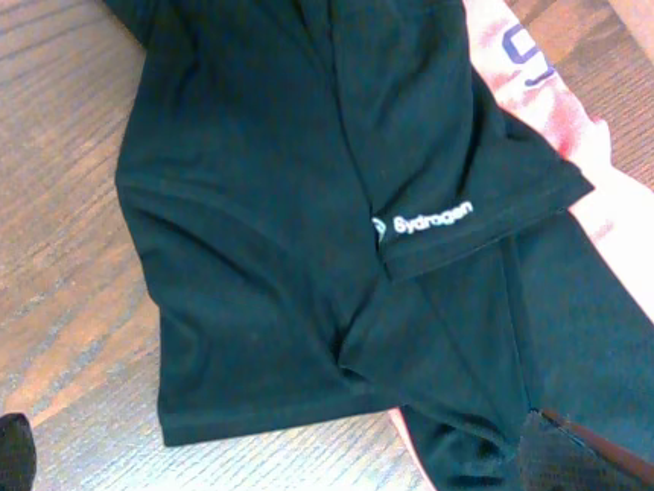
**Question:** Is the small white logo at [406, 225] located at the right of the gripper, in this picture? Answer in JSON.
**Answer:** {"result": true}

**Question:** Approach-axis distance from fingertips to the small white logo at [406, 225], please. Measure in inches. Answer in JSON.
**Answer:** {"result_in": 8.5}

